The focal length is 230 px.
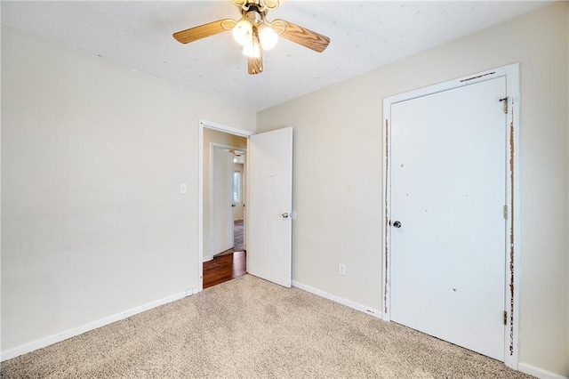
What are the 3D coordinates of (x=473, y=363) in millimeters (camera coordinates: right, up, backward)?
(1289, -1186, -1585)

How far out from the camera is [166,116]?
7.95ft

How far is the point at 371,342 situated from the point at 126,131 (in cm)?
277

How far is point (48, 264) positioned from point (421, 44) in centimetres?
335

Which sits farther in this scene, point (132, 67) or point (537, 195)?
point (132, 67)

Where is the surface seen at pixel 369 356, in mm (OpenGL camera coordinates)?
(607, -1192, -1661)

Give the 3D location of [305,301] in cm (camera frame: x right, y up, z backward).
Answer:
(22, -119, -248)

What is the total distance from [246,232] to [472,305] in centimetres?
294

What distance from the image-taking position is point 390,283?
210 centimetres

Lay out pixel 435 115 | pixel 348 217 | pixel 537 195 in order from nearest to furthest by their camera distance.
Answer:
pixel 537 195 → pixel 435 115 → pixel 348 217

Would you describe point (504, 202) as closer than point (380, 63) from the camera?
Yes

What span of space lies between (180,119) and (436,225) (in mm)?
2657

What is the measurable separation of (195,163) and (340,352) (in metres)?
2.27

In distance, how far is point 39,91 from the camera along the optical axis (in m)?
1.73

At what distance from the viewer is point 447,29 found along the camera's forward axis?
5.43 feet

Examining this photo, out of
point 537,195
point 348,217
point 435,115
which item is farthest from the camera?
point 348,217

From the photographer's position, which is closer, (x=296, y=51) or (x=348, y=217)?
(x=296, y=51)

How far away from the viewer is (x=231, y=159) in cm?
459

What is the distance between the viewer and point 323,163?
8.51ft

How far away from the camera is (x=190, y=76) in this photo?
2.34 metres

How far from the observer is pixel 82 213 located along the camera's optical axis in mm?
1918

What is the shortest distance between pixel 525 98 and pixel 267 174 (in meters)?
2.40

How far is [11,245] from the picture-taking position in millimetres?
1625
